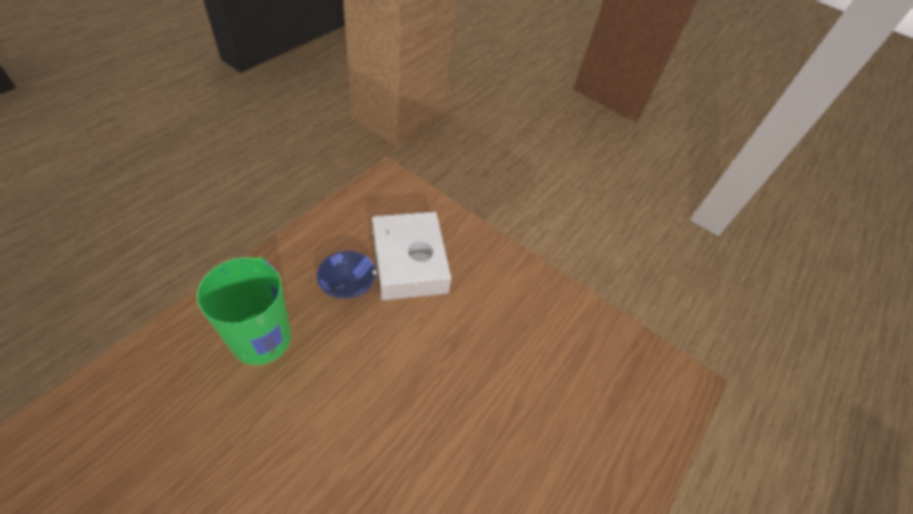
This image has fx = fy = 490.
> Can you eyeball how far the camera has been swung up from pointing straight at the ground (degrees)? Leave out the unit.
37
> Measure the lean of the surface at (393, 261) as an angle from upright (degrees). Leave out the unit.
90
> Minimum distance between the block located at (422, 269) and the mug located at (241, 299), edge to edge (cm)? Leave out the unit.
13.5
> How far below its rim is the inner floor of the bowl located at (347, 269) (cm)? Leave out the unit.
2.5
